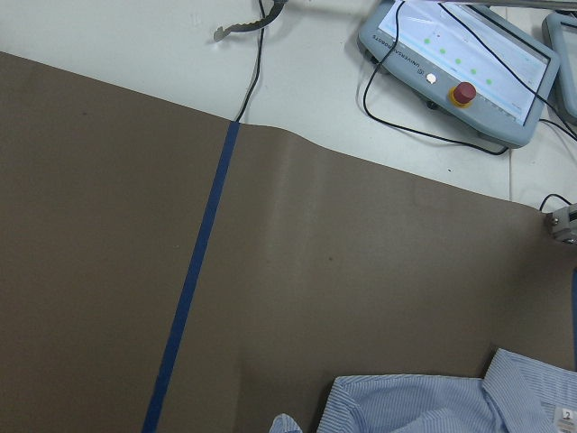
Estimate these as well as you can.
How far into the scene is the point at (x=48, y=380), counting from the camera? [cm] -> Approx. 31 cm.
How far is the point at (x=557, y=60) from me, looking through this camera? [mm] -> Approx. 679 mm.
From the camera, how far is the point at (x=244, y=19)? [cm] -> Approx. 59 cm.
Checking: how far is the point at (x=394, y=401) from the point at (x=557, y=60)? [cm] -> Approx. 63 cm.
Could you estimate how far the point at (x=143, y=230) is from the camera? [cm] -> Approx. 36 cm.
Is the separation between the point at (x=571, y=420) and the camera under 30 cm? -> No.
